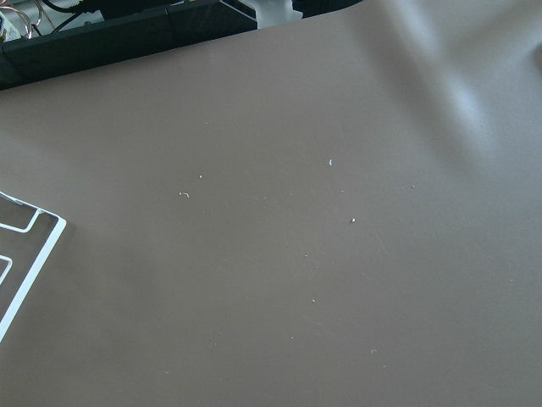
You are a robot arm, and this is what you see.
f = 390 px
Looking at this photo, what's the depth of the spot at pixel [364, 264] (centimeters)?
Approx. 41.2 centimeters.

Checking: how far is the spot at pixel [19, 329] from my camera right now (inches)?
Approx. 15.0 inches.

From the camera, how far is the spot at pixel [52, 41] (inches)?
Approx. 17.2 inches.

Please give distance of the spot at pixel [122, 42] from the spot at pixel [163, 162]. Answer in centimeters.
Approx. 15.6 centimeters.

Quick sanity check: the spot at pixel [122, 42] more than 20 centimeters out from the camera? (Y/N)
Y.

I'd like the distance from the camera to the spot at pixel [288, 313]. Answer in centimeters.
Approx. 39.4 centimeters.

